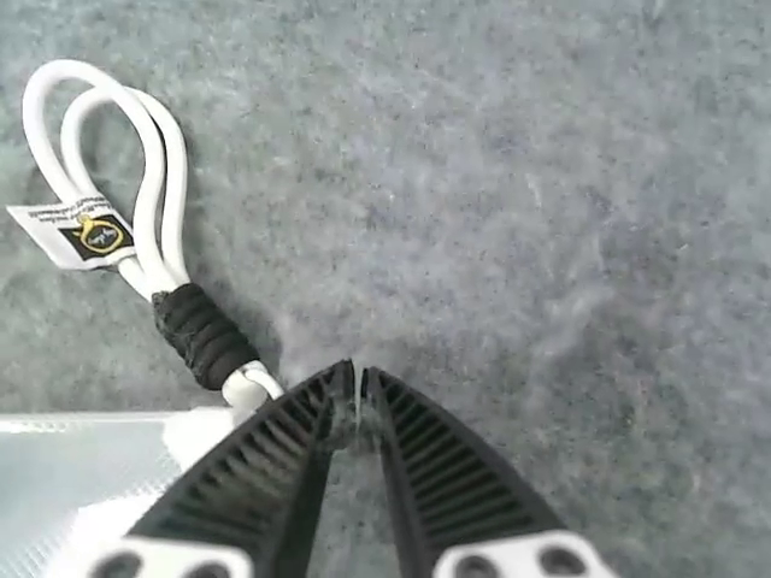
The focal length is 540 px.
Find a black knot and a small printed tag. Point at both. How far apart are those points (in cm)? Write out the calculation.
Black knot: at (202, 336), depth ≈ 15.0 cm
Small printed tag: at (76, 228), depth ≈ 16.7 cm
Offset across the image ≈ 5.5 cm
Depth offset = 16.7 - 15.0 = 1.7 cm
Distance = sqrt(offset across the image^2 + depth offset^2) = sqrt(5.5^2 + 1.7^2) = 5.8 cm
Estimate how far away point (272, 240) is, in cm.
17.5
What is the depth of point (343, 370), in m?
0.130
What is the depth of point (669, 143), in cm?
18.7
